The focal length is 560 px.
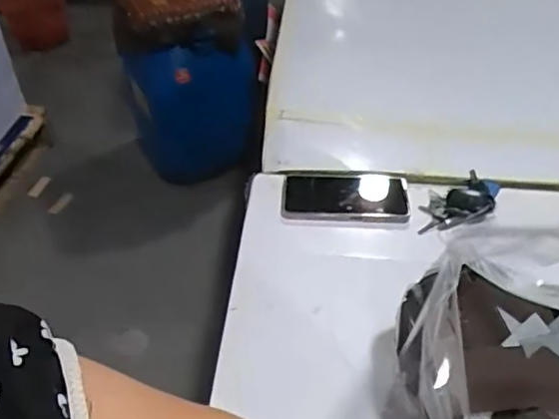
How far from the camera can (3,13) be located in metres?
2.526

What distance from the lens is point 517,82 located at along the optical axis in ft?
4.505

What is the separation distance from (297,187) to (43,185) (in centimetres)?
132.1

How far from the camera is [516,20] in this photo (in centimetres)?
139.9

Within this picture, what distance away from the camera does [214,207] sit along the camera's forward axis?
176.8 cm

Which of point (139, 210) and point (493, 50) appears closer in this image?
point (493, 50)

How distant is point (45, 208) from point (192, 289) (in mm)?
534

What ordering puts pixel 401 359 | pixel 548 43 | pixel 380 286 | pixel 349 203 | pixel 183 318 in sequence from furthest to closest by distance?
1. pixel 183 318
2. pixel 548 43
3. pixel 349 203
4. pixel 380 286
5. pixel 401 359

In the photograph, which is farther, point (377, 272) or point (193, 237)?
point (193, 237)

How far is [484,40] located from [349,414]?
3.802ft

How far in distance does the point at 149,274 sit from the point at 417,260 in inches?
45.78

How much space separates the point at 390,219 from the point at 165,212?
1.147 meters

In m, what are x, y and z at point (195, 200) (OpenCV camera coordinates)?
(-0.271, -0.030, 1.797)

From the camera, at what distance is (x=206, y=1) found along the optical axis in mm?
1533

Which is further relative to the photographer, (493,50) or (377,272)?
(493,50)

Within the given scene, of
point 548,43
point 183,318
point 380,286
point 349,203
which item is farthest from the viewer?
point 183,318

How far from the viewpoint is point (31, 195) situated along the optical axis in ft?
5.846

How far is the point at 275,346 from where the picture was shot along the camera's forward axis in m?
0.616

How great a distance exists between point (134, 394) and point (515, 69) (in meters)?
1.337

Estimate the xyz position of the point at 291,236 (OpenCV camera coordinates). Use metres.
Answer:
(0.016, 0.035, 0.711)

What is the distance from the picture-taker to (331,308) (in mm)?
642

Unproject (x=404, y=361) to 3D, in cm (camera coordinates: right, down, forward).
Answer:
(11.4, 13.8, 50.7)

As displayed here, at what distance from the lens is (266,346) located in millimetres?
616
